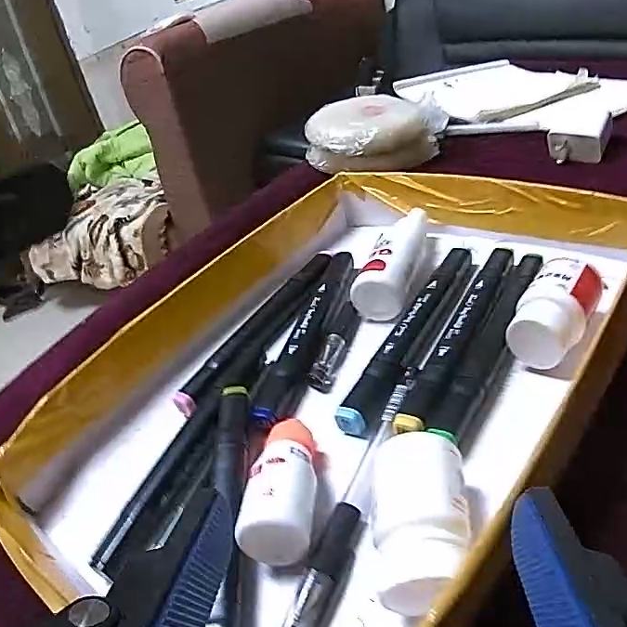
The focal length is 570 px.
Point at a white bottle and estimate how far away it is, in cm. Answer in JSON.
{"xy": [555, 308], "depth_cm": 24.3}
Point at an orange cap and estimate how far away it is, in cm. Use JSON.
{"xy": [286, 430], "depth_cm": 24.3}
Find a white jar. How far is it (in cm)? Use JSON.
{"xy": [420, 505], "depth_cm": 18.0}
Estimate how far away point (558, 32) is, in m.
1.326
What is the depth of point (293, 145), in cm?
138.9
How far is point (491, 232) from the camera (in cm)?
35.3
